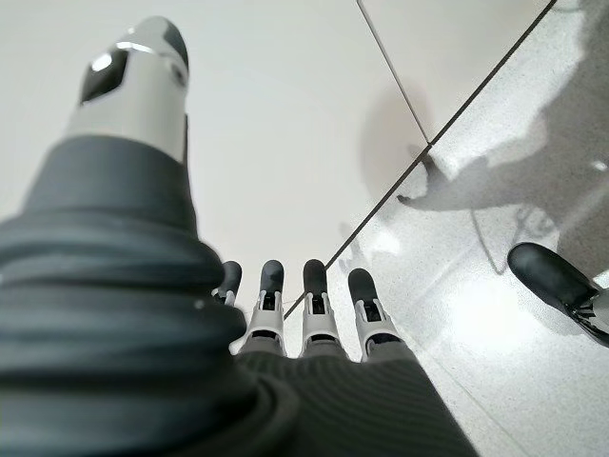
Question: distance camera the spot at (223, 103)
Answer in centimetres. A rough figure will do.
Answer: 24 cm

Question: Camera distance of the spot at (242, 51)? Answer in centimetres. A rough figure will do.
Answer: 23 cm

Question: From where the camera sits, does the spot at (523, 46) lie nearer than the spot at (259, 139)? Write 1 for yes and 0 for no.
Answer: 0

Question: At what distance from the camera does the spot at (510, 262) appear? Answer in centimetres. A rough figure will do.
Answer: 53 cm

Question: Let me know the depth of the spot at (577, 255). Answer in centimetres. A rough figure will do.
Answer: 50 cm

